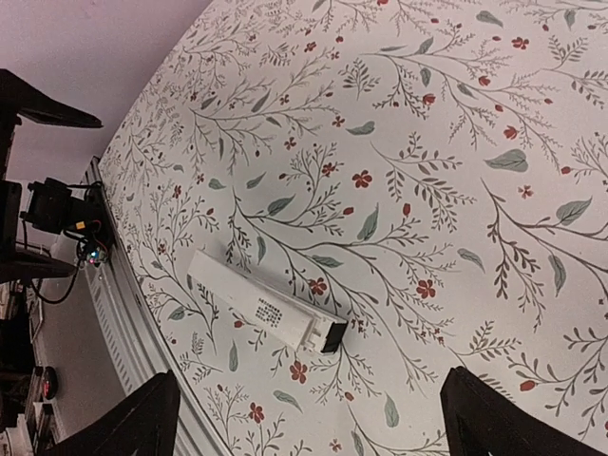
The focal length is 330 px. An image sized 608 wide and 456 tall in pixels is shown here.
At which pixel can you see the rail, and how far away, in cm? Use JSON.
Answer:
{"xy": [123, 323], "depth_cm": 39.8}

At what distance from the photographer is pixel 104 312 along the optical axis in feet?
1.428

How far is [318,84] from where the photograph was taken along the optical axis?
12.70 inches

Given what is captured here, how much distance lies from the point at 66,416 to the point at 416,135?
30.94 inches

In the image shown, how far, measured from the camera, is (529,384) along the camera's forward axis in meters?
0.160

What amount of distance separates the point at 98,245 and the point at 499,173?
0.562 m

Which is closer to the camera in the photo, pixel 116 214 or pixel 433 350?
pixel 433 350

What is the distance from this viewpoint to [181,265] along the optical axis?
14.17 inches

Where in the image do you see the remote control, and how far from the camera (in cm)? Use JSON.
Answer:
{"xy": [260, 304], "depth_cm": 25.2}

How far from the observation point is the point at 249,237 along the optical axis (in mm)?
314

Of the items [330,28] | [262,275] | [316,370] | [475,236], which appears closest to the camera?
[475,236]

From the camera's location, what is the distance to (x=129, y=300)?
1.333 ft

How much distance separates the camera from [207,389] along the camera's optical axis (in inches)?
11.60

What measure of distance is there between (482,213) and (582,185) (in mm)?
83

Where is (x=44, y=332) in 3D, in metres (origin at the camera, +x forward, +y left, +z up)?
(0.608, 0.663, -0.270)

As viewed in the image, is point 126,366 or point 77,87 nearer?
point 126,366

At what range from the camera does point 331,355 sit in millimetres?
240

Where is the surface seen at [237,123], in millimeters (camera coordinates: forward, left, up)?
(374, 82, 124)

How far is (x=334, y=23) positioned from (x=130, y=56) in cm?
48.1
